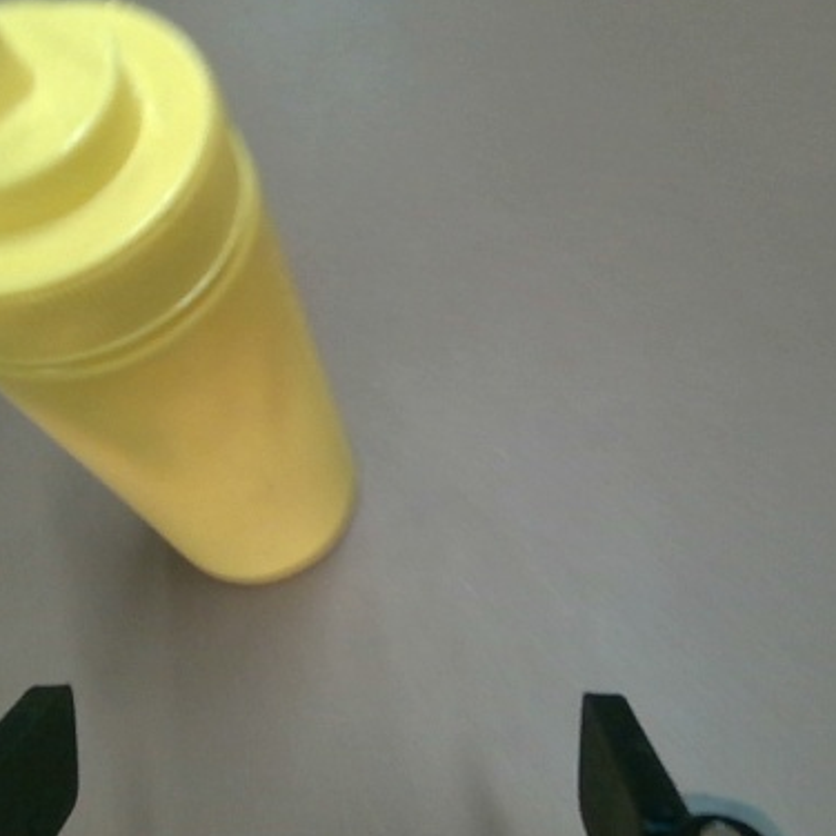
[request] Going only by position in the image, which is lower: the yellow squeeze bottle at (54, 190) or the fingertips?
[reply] The fingertips are lower in the image.
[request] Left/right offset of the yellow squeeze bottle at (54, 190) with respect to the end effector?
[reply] I'd say 3.9 centimeters left.
